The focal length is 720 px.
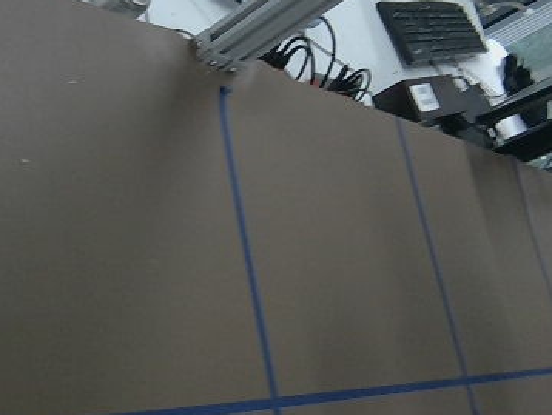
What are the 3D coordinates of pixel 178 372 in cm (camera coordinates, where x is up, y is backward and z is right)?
(-14.2, -61.6, -8.4)

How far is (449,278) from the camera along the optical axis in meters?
1.054

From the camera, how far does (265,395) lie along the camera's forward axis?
689 mm

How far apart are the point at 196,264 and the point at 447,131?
832mm

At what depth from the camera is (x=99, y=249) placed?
23.51 inches

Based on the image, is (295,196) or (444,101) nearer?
(295,196)

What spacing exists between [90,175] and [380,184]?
1.605ft

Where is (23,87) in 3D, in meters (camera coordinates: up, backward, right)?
(0.103, -0.593, -0.216)

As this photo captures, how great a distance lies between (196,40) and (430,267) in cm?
47.0

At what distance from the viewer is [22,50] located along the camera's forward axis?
60.6cm

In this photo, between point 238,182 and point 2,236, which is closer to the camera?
point 2,236

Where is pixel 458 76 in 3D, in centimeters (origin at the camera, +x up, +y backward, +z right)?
(28.5, -159.6, 39.2)

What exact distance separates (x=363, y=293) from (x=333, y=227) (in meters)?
0.086

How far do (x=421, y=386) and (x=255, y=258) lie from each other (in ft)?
0.971

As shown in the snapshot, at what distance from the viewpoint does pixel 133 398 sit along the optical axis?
1.876 ft

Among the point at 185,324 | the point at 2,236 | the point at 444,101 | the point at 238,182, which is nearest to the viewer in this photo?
the point at 2,236

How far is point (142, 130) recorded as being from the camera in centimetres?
68.5

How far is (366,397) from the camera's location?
31.75 inches

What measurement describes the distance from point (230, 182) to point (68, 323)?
265 mm

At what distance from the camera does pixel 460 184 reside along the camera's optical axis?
119.7cm

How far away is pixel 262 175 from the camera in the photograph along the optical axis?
0.805 meters

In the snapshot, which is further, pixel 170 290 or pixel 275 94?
pixel 275 94

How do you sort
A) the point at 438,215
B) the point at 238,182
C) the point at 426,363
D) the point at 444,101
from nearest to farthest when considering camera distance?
the point at 238,182, the point at 426,363, the point at 438,215, the point at 444,101
